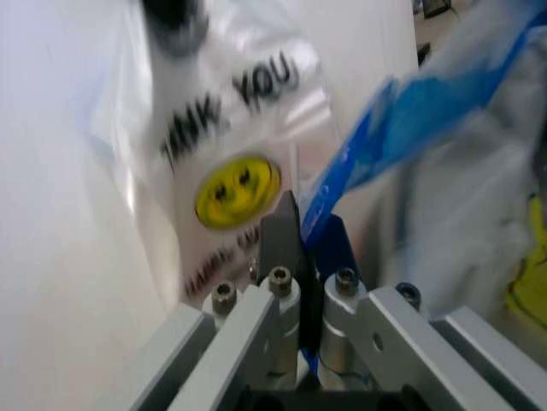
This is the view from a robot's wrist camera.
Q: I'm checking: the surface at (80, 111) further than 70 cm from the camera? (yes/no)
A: no
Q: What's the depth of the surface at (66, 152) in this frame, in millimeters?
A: 288
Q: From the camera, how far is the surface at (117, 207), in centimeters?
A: 31.9
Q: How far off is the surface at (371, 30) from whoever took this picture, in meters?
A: 0.530
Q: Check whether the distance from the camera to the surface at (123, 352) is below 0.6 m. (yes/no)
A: yes
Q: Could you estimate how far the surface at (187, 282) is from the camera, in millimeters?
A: 356
